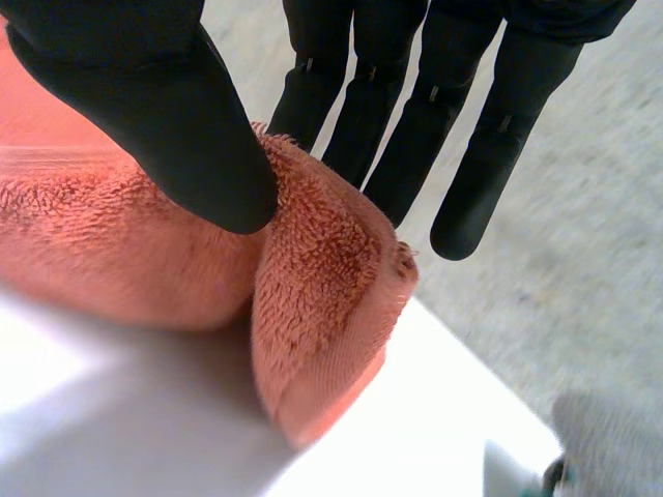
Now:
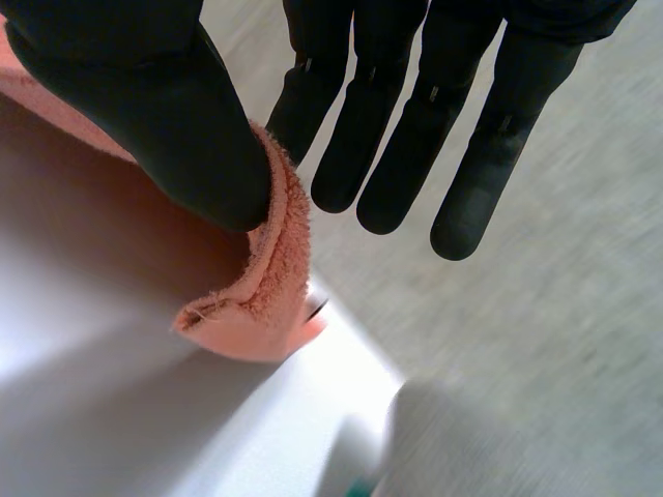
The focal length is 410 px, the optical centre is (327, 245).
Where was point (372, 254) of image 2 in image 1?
[475, 277]
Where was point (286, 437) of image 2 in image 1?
[445, 454]
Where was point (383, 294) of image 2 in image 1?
[492, 315]
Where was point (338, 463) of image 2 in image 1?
[495, 480]
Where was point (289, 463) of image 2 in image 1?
[455, 479]
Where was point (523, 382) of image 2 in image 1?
[660, 397]
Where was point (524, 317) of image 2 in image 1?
[649, 326]
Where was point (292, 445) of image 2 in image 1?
[452, 462]
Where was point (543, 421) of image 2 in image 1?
out of view
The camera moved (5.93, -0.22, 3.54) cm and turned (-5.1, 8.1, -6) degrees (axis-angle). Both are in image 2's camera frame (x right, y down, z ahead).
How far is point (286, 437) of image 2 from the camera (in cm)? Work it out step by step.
Same point in image 1: (445, 454)
Lens distortion: small
Corrected for the turn = (445, 454) rotated by (5.1, -8.1, 6) degrees = (362, 413)
Parallax in x = 362 − 286 = 76 px
Pixels from centre = 362 − 327 = 35 px
Depth = (focal length × move right − pixels from centre × move ahead) ÷ parallax = (410 × 5.93 − 35 × 3.54) ÷ 76 = (2431.3 − 123.9) ÷ 76 = 2307.4 ÷ 76 = 30.4 cm
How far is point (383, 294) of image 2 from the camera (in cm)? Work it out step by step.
Same point in image 1: (492, 315)
Lens distortion: small
Corrected for the turn = (492, 315) rotated by (5.1, -8.1, 6) degrees = (421, 289)
Parallax in x = 421 − 383 = 38 px
Pixels from centre = 421 − 327 = 94 px
Depth = (focal length × move right − pixels from centre × move ahead) ÷ parallax = (410 × 5.93 − 94 × 3.54) ÷ 38 = (2431.3 − 332.76) ÷ 38 = 2098.54 ÷ 38 = 55.2 cm
